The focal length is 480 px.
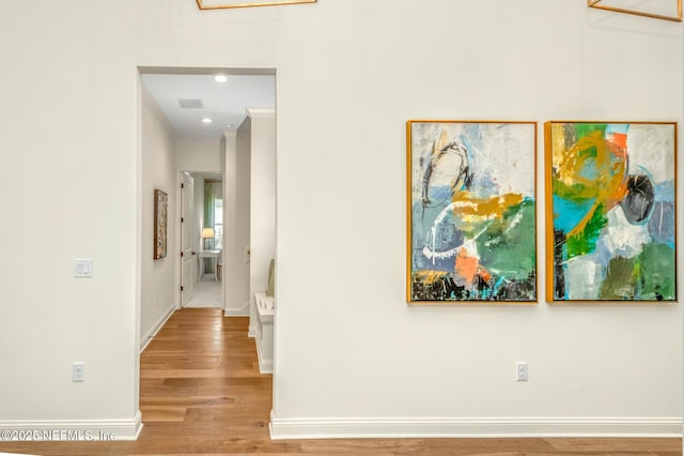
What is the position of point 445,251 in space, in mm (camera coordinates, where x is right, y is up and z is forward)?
(616, -137, 2857)

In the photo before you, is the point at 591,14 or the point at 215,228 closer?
the point at 591,14

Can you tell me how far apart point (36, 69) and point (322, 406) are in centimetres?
257

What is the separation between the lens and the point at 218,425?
3033 mm

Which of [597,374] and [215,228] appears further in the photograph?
[215,228]

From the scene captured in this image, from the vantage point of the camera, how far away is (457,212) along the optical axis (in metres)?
2.86

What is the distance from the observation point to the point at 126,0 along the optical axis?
2783mm

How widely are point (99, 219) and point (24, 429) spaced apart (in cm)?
128

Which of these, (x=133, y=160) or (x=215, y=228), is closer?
(x=133, y=160)

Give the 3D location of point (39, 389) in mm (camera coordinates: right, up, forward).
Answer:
(-1749, -929, 2760)

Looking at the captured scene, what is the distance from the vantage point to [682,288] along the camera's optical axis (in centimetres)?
292

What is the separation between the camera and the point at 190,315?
711 cm

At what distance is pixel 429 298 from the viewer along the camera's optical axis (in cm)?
287

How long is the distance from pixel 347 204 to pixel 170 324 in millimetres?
4425

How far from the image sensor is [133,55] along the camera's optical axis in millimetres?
2783

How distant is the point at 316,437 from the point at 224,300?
4667 mm

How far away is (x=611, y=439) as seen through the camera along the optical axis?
287 cm

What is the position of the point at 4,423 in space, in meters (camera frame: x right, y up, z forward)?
(-1.93, -1.12, 2.73)

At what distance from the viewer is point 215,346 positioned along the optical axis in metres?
5.16

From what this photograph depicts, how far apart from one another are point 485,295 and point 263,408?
1711 millimetres

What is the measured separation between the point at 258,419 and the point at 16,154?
85.2 inches
